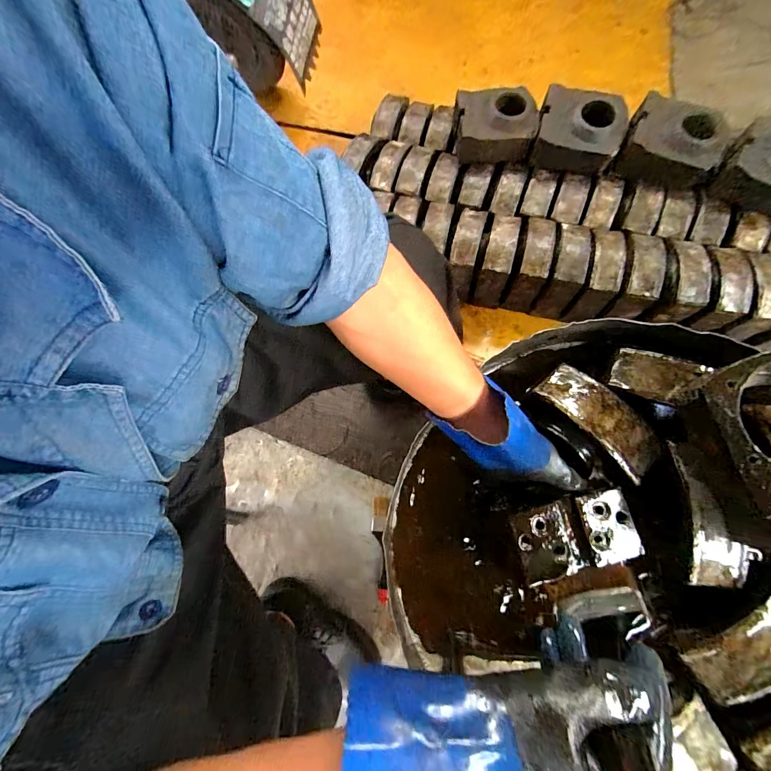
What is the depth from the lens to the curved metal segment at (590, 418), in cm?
42.9
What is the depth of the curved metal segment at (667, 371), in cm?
43.4
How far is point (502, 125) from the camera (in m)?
0.789
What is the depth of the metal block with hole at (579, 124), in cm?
80.2
